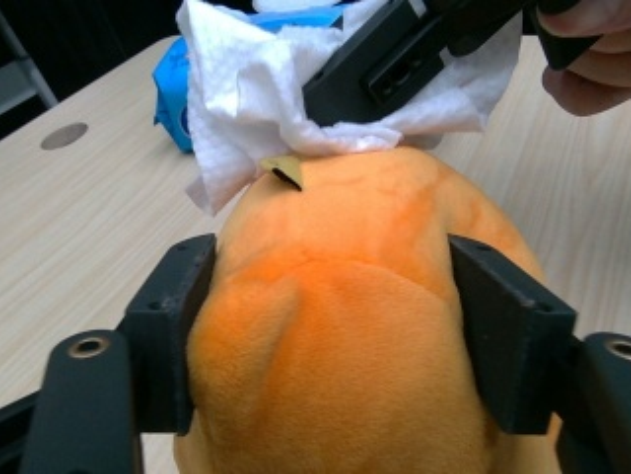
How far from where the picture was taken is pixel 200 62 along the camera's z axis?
117 mm

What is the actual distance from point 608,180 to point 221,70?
9.14 inches

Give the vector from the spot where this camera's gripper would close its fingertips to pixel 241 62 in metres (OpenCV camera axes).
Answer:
(-0.023, -0.055, 0.002)

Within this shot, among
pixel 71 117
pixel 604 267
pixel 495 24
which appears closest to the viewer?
pixel 495 24

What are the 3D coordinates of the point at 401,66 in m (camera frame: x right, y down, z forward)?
(0.022, -0.045, 0.114)

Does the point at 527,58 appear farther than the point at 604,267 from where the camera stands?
Yes

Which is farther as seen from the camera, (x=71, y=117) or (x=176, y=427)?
(x=71, y=117)

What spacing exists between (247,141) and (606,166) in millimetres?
232

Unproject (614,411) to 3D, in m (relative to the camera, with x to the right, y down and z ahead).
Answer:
(0.039, 0.023, 0.058)

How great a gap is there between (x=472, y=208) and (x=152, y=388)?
0.08 metres

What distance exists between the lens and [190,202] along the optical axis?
0.989ft

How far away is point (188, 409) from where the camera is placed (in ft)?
0.24

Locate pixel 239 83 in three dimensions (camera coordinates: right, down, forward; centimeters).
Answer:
(-2.0, -4.0, 11.2)

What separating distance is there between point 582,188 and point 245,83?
0.713ft

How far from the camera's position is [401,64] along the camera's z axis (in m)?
0.11

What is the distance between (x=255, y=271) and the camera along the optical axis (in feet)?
0.25

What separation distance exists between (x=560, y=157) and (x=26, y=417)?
29.4cm

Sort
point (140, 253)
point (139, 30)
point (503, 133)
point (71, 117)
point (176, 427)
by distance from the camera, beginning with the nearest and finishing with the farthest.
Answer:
point (176, 427) < point (140, 253) < point (503, 133) < point (71, 117) < point (139, 30)

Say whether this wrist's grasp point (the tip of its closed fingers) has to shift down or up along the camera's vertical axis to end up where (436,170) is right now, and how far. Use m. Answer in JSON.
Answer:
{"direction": "up", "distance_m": 0.025}

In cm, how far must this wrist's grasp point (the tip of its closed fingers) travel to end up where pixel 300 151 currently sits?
3.2

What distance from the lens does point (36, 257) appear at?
0.938ft

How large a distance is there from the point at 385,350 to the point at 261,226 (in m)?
0.03

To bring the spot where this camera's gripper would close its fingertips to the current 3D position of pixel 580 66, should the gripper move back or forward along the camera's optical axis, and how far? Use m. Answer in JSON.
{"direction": "forward", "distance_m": 0.042}

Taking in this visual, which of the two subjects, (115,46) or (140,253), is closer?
(140,253)

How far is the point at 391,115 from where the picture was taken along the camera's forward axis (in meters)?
0.12

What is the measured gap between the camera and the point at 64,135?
42.2cm

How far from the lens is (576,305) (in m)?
0.20
